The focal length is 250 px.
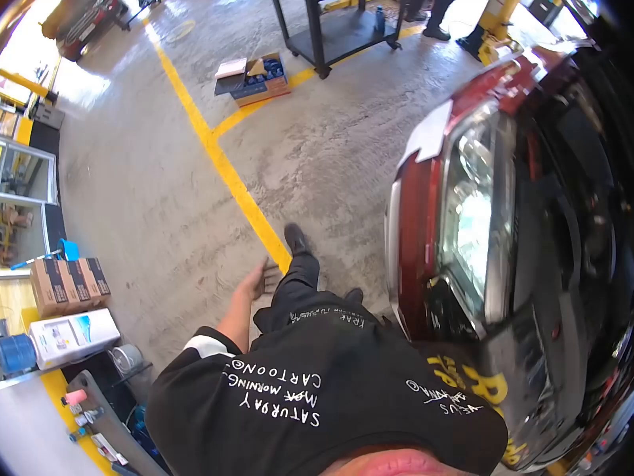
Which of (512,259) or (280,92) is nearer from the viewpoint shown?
(512,259)

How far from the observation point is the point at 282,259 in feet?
4.733

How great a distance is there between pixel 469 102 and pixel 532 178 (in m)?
0.248

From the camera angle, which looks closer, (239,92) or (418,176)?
(418,176)

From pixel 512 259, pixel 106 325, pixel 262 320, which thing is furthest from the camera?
pixel 106 325

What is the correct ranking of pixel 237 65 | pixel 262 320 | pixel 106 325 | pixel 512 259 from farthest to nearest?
pixel 106 325, pixel 237 65, pixel 262 320, pixel 512 259

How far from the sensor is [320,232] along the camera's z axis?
4.889 feet

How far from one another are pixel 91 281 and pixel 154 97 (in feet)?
6.016

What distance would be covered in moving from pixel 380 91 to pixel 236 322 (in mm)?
1744

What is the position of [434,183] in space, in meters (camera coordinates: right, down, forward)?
(0.303, -0.141, 0.568)

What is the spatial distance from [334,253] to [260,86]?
1224 mm

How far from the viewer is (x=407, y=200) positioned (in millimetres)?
697

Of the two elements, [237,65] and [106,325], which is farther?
[106,325]

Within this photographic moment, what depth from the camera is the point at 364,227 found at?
148.3cm

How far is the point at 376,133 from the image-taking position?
150.4 centimetres

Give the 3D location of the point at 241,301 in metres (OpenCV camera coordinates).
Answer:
(-0.186, 0.155, 0.566)

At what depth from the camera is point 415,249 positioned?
0.650 metres

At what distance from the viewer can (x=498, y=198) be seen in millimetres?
379

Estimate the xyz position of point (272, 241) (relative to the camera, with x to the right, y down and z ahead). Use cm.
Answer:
(-27.4, 2.2, 147.8)

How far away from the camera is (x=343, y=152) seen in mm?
1497

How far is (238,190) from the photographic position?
61.10 inches

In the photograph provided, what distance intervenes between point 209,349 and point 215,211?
1.382 metres

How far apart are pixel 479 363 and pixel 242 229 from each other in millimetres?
1461
